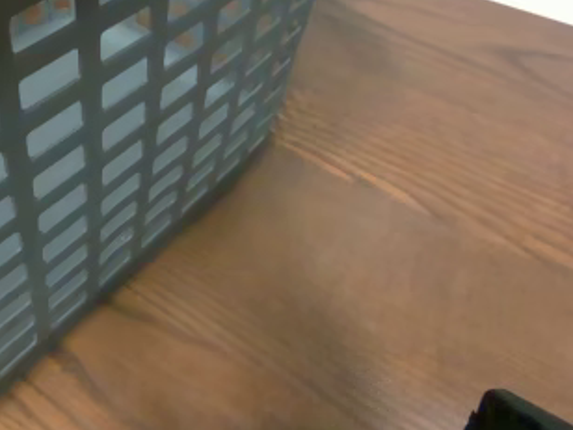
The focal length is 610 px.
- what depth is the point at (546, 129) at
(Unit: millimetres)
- 559 millimetres
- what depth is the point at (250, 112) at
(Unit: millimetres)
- 376 millimetres
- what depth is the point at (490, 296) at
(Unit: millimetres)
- 431 millimetres
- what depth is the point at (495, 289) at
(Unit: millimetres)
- 436 millimetres
